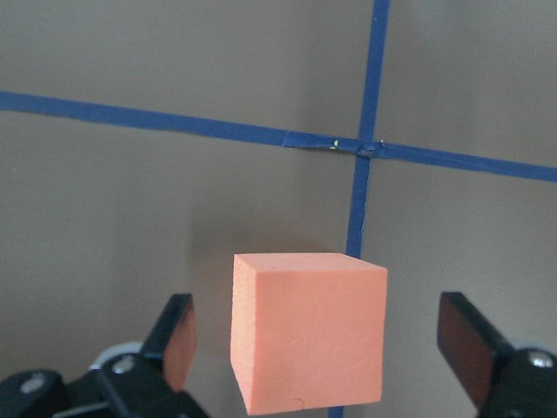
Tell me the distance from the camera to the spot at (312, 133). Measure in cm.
Roughly 23.5 centimeters.
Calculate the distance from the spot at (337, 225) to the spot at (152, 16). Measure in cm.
Roughly 15.2 centimeters.
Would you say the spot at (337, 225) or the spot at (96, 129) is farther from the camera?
The spot at (337, 225).
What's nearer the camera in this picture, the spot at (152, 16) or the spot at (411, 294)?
The spot at (152, 16).
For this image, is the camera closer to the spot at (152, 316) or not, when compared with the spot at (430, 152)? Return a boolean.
True
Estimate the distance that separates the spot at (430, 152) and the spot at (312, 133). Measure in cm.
Roughly 7.8 centimeters.
